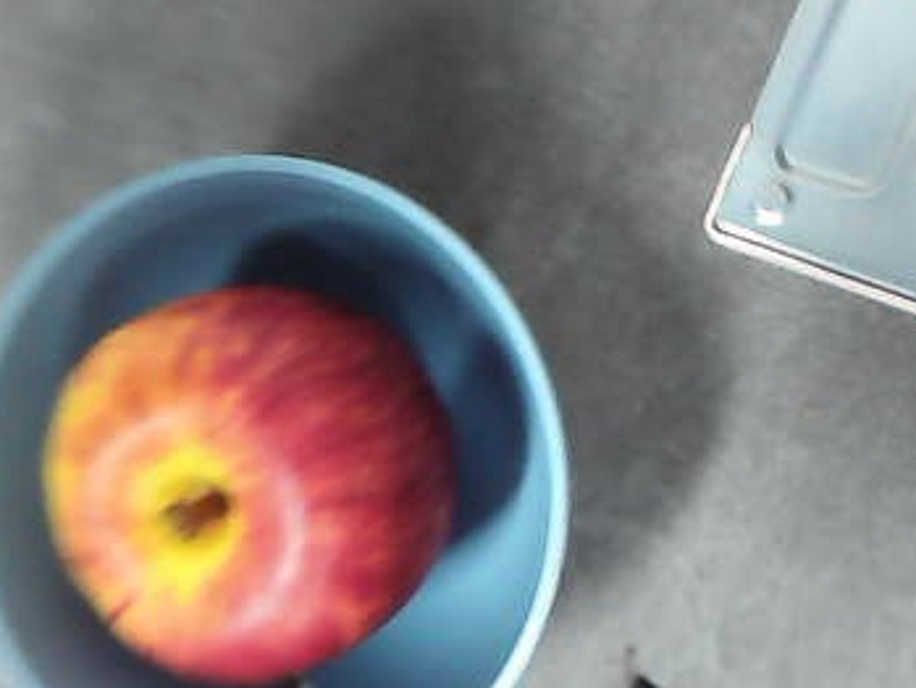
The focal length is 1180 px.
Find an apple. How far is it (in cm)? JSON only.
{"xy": [250, 479], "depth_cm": 20.1}
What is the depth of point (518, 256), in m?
0.255
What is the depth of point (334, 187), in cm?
20.8
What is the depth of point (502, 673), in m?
0.204
